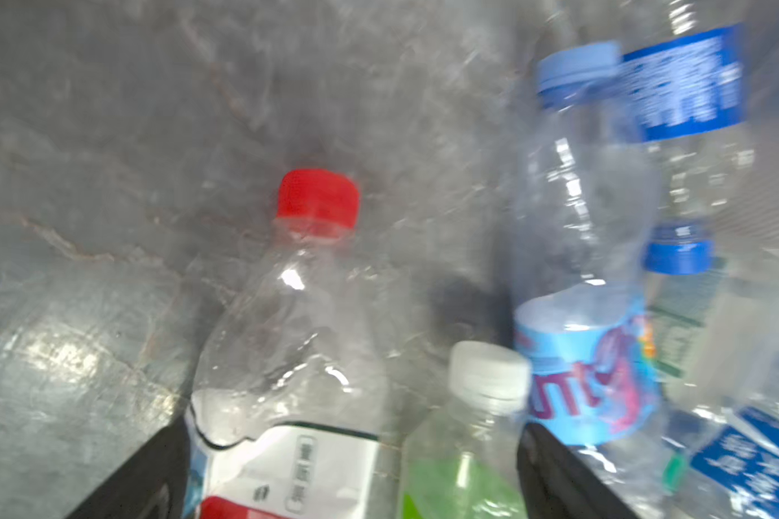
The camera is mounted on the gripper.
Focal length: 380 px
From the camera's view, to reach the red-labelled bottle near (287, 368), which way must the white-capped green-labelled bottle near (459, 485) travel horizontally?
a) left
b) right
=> a)
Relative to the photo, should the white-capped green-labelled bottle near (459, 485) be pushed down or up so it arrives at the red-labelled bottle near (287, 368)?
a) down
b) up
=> b)
